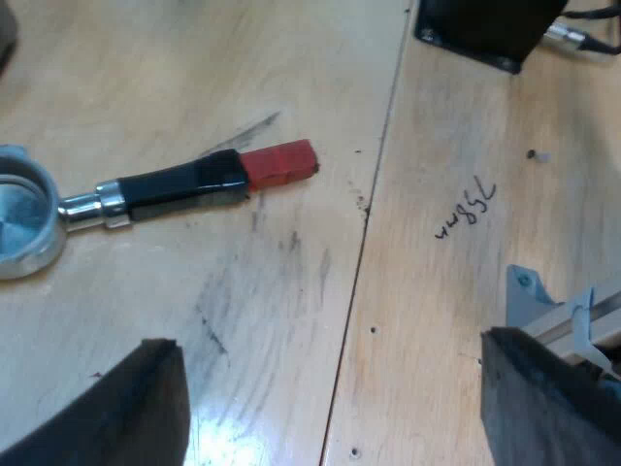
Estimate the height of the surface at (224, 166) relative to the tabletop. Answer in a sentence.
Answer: It's 2.5 cm up.
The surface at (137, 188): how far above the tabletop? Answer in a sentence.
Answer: Its height is 2.2 cm.
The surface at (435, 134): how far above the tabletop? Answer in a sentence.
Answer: It's 0.0 cm up.
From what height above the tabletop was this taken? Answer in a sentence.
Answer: It's 31.6 cm up.
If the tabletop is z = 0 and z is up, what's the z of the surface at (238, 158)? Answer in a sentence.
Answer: It's 2.5 cm up.
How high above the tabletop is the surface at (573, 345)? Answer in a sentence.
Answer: It's 7.8 cm up.
